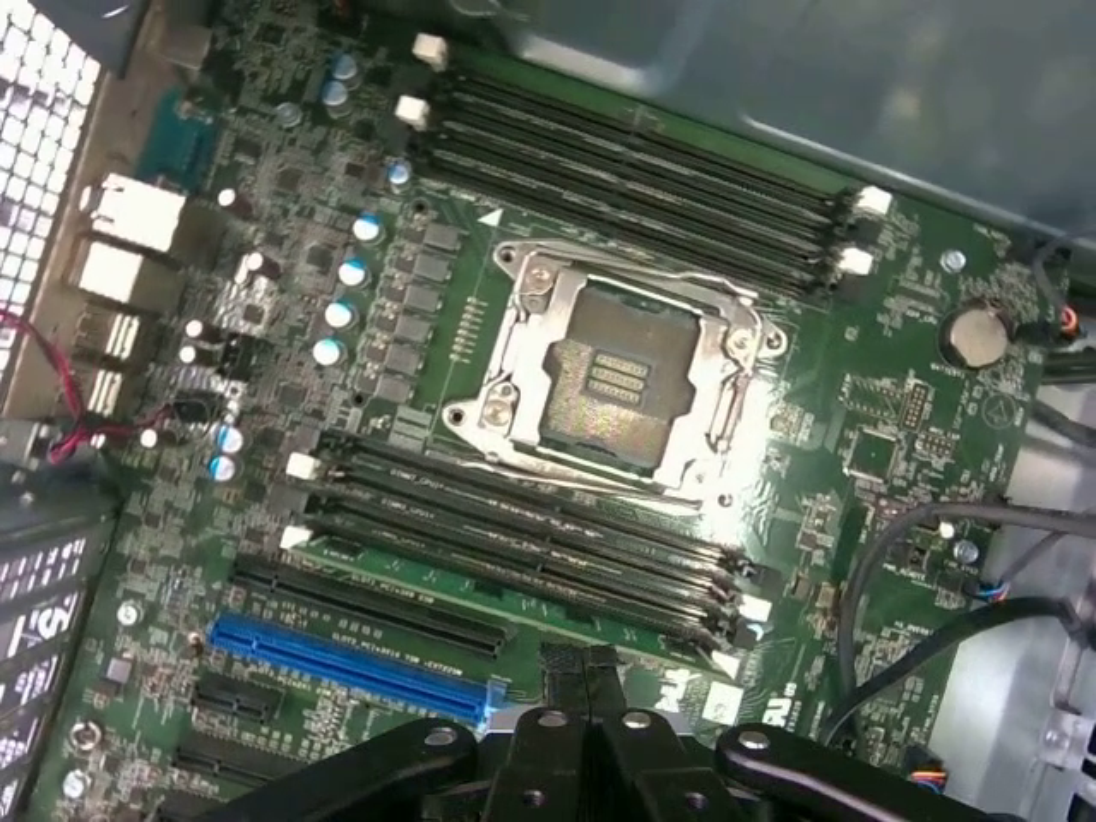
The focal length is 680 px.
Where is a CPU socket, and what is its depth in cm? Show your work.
Pixel: (622, 367)
Opposite edges: (590, 488), (641, 264)
Span in pixels = √((641 - 590)² + (488 - 264)²) = 230 px
True span ≈ 7.6 cm
Depth = focal length · true span / span in pixels = 680 · 7.6 / 230 = 22.5 cm
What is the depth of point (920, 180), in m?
0.225
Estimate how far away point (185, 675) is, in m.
0.221
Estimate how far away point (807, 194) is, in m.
0.226
